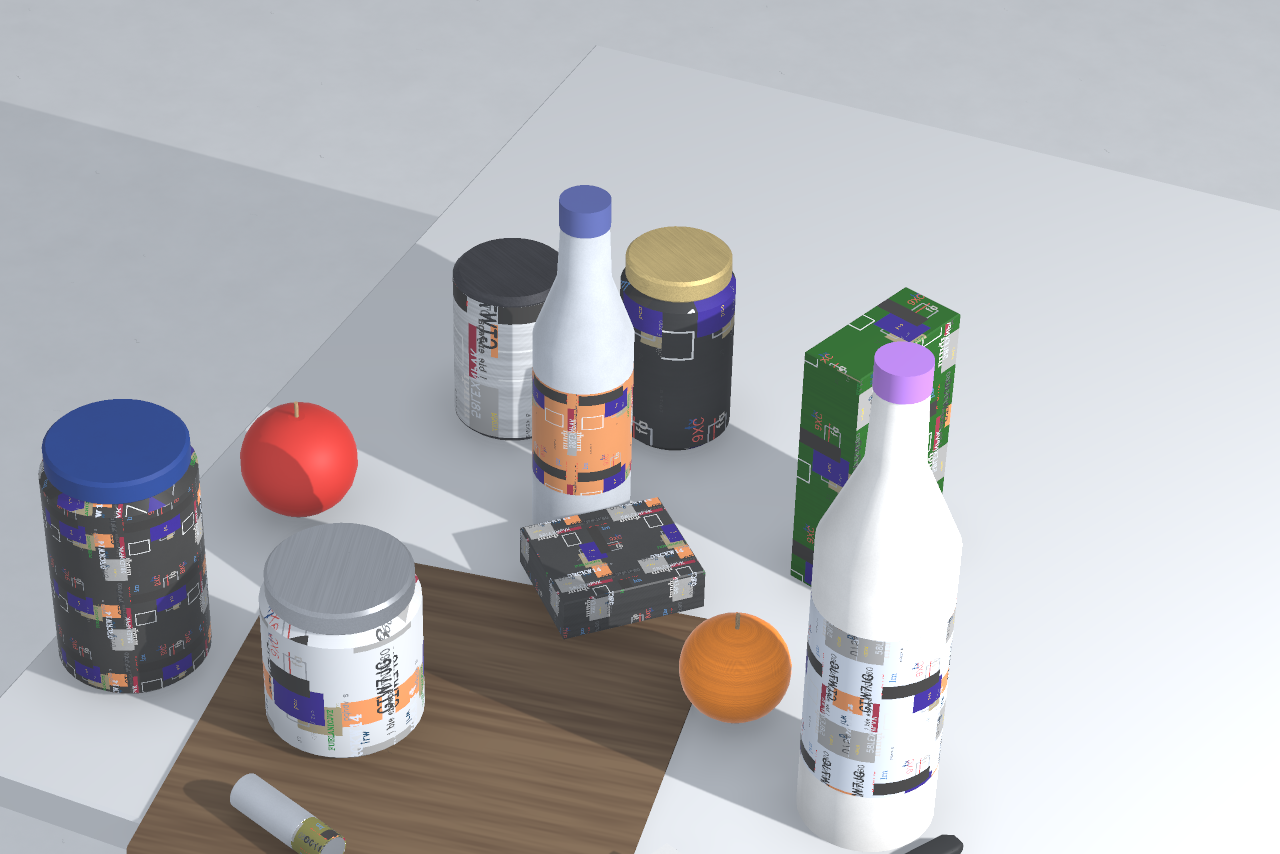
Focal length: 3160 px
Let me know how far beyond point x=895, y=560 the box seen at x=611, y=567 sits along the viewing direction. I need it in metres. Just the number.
0.26
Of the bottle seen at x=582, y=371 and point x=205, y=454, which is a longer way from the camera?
point x=205, y=454
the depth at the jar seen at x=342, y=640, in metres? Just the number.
1.70
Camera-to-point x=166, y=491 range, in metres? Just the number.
1.73
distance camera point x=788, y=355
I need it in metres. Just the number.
2.08
